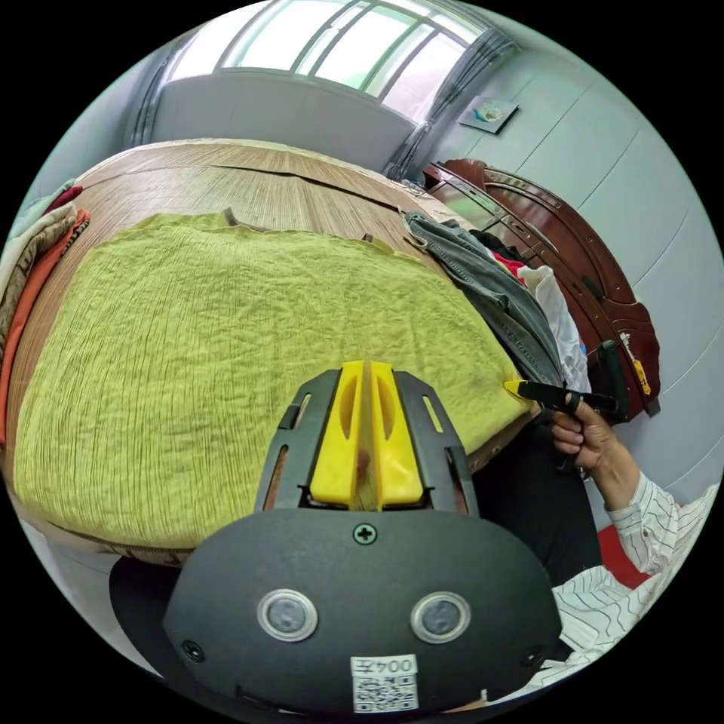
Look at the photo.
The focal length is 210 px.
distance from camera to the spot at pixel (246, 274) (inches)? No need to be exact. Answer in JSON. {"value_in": 8}
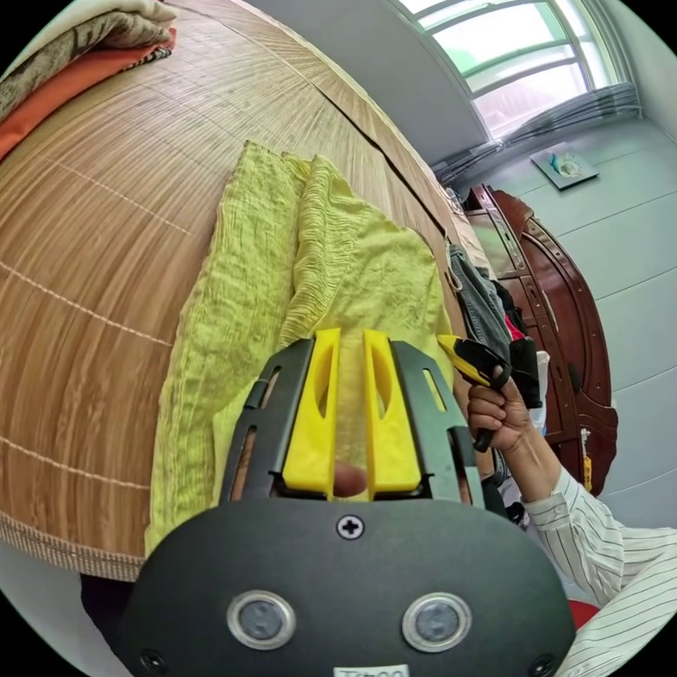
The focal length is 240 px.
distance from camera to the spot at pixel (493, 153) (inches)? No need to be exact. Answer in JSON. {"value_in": 70}
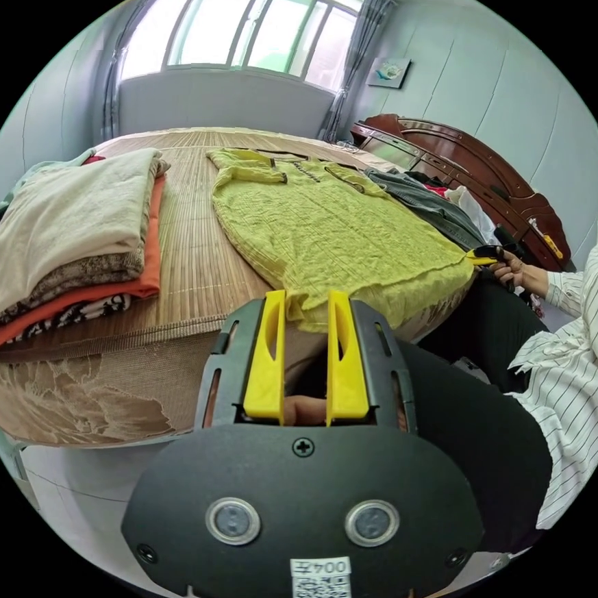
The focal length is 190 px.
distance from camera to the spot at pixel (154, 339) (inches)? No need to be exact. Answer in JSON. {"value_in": 6}
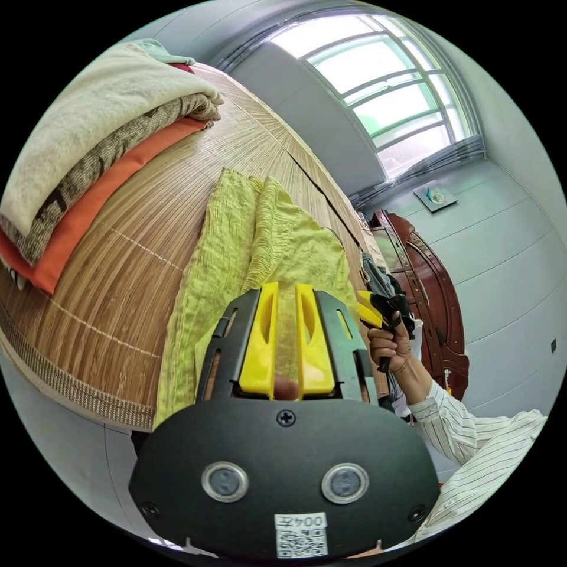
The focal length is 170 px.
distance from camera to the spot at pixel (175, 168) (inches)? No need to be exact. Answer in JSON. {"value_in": 6}
